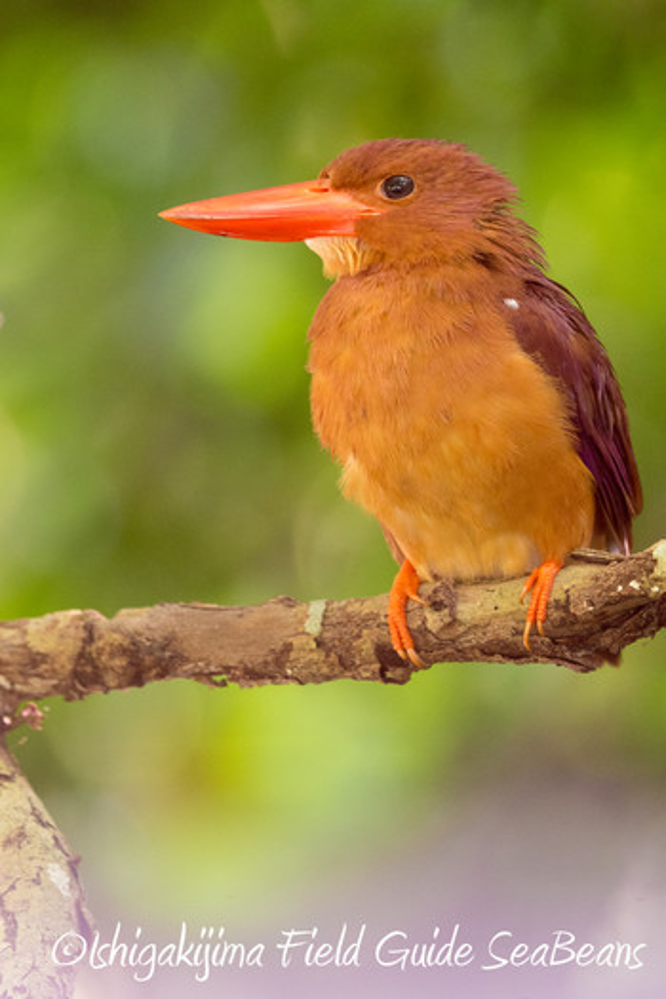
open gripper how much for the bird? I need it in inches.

Probably around 2.9 inches.

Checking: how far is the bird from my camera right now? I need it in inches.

It's roughly 18.7 inches from the lens.

